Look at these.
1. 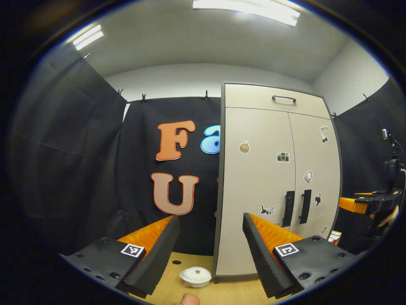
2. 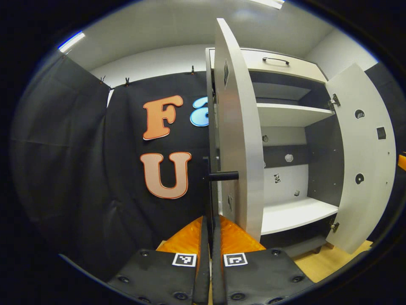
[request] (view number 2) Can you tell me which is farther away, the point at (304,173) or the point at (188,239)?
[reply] The point at (304,173)
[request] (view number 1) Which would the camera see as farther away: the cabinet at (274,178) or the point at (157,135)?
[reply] The point at (157,135)
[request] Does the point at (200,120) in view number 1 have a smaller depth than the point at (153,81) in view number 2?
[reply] No
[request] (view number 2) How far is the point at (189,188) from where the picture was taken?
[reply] 22.0 in
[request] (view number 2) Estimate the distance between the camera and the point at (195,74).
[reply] 22.6 in
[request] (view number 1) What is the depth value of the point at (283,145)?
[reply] 16.9 in
